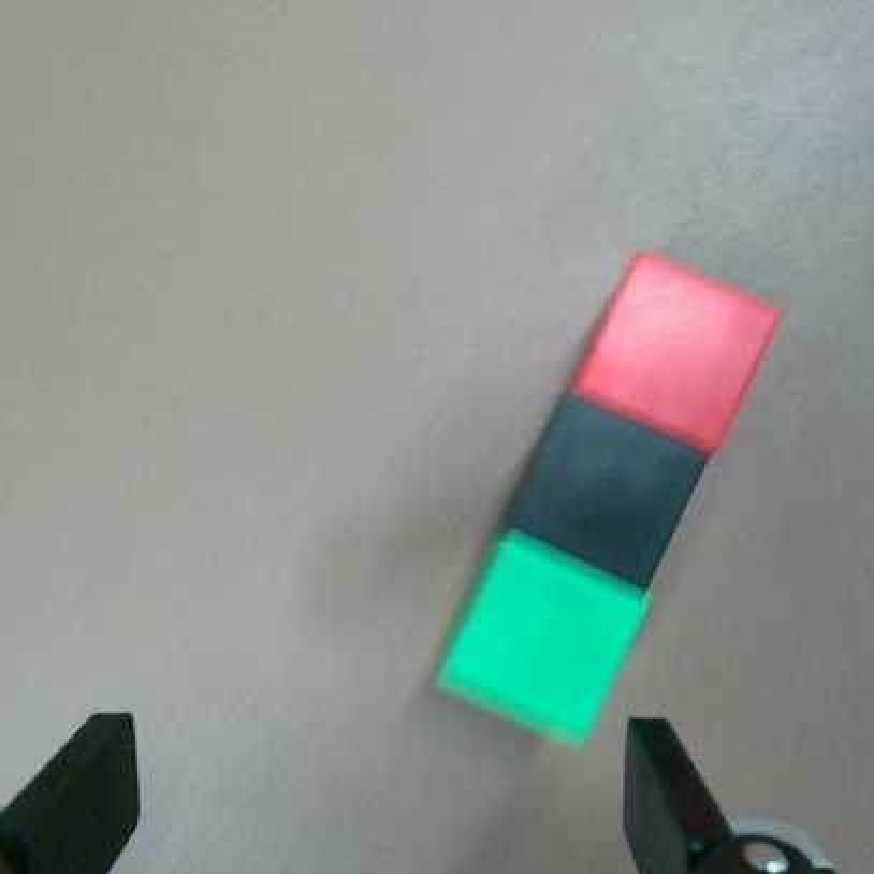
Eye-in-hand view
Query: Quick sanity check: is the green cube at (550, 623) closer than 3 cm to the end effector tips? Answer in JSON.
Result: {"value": false}
